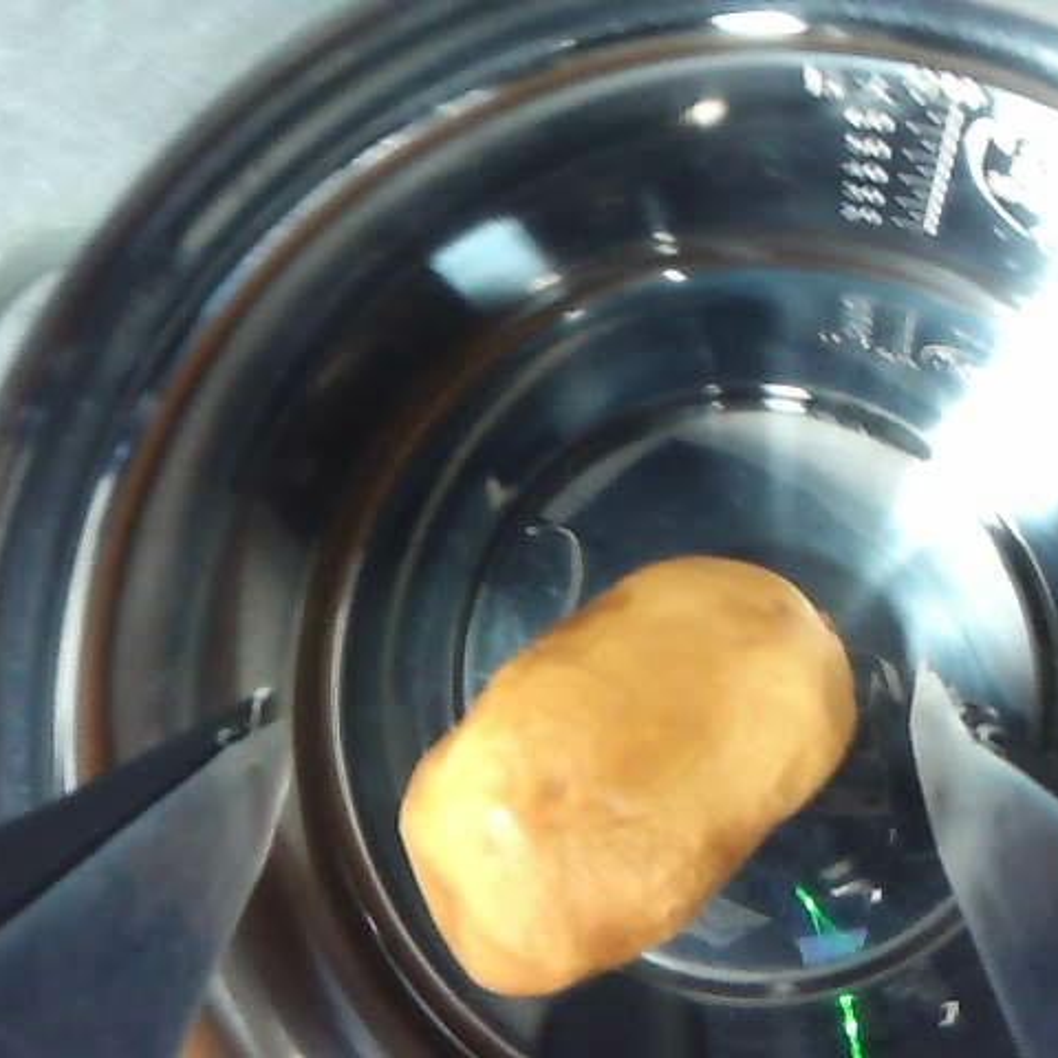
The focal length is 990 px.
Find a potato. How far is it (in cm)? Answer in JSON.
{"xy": [635, 750], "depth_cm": 16.1}
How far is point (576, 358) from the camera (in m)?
0.23
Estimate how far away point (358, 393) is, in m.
0.20
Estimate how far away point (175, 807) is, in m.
0.10
